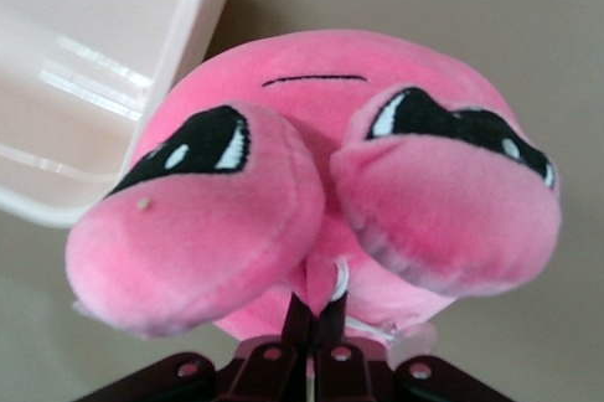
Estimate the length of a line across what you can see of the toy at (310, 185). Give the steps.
Physical size ~ 12.1 cm
Opposite edges: (123, 179), (557, 194)
Apparent size = sqrt((557 - 123)**2 + (194 - 179)**2) = 434 px
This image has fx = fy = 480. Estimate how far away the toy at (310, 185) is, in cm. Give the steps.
Depth = focal length * physical size / apparent size = 480 * 12.1 / 434 = 13.4 cm
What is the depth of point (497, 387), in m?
0.535
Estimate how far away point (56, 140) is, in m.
0.421
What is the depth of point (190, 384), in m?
0.105
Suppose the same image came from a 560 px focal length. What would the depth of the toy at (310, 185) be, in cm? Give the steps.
Depth = focal length * physical size / apparent size = 560 * 12.1 / 434 = 15.6 cm
